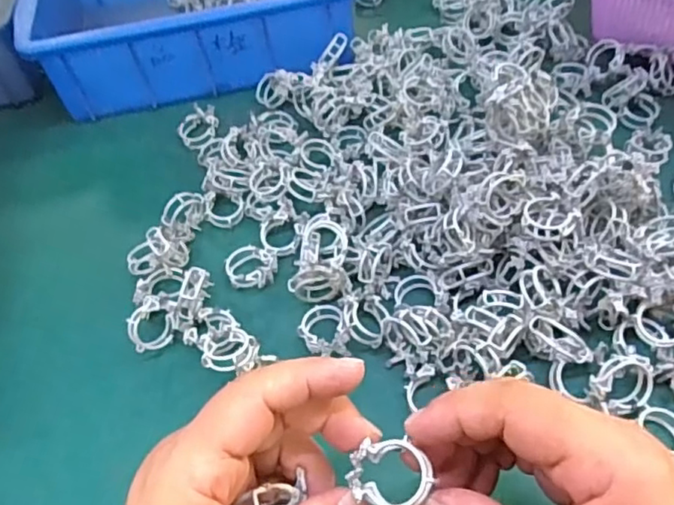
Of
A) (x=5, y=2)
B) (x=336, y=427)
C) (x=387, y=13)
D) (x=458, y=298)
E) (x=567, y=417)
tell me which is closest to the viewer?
(x=567, y=417)

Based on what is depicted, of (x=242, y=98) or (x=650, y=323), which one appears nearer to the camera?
(x=650, y=323)

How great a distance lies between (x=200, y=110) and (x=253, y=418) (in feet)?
0.96

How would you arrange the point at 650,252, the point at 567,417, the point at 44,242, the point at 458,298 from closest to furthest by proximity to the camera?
the point at 567,417
the point at 650,252
the point at 458,298
the point at 44,242

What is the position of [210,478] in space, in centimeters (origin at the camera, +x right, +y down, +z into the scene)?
(-4.1, 7.3, 19.3)

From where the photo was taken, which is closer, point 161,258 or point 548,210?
point 548,210

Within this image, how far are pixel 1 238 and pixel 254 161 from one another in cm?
17.3

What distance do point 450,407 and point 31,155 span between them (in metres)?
0.38

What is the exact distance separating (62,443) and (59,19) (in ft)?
1.09

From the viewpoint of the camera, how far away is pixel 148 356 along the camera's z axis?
1.071 feet

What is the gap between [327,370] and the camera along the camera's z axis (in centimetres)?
20.9

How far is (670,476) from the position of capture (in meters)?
0.18

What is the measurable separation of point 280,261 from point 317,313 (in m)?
0.04

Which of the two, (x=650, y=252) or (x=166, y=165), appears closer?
(x=650, y=252)

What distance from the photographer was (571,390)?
293mm

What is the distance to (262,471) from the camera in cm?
23.4

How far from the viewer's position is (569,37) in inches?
17.32

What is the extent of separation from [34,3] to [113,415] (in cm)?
31.4

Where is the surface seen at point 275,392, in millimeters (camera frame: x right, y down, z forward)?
(-21, 48, 203)

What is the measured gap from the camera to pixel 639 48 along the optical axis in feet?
1.37

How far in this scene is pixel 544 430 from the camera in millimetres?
184

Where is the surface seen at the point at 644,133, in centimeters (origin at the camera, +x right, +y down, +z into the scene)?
(19.5, -7.5, 37.9)

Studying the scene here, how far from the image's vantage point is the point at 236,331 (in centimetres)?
31.5
